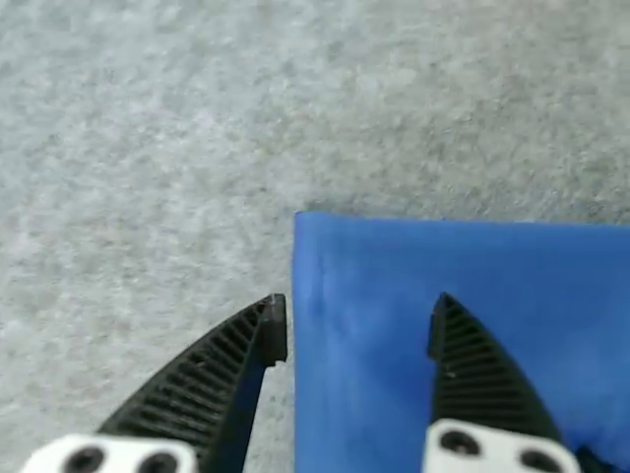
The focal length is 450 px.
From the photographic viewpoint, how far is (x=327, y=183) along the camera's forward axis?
16.1 centimetres

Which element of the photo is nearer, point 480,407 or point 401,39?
point 480,407

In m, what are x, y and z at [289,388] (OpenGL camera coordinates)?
(-0.005, -0.059, -0.172)

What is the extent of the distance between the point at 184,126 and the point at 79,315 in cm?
8.1

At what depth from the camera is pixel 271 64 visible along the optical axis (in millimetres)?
153

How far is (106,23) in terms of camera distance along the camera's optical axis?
5.90 inches

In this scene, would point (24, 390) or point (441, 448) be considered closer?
point (441, 448)

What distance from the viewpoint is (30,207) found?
6.31 inches

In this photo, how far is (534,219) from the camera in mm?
165

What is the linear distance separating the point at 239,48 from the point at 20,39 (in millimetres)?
73

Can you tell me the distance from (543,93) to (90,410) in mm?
205

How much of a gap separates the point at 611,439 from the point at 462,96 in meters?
0.134

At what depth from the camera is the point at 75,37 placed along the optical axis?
0.150m

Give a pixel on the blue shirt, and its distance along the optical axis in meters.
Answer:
(472,276), 0.157 meters

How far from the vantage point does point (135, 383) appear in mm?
174

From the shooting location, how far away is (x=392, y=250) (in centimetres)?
15.6

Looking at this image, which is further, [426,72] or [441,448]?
[426,72]

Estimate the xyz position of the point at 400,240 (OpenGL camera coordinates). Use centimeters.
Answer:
(3.4, -0.3, -15.5)
